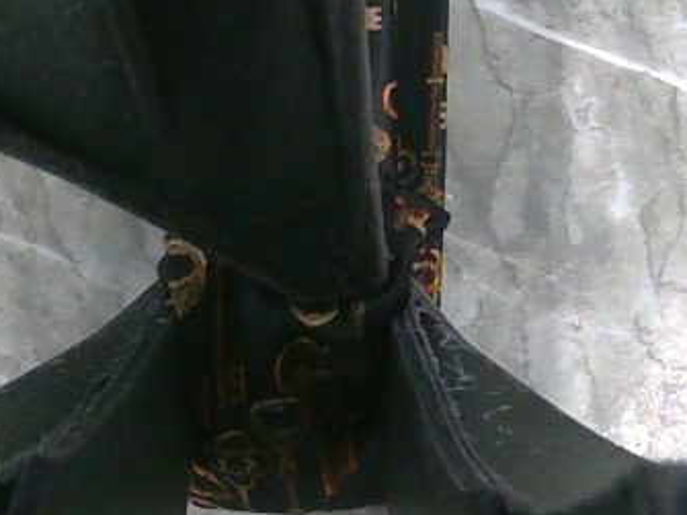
camera depth of pixel [446, 487]: 7.0 cm
range to pixel [245, 499]: 14.0 cm
sensor-to-pixel [290, 167] distance: 10.0 cm
pixel [183, 29] observed depth: 8.7 cm
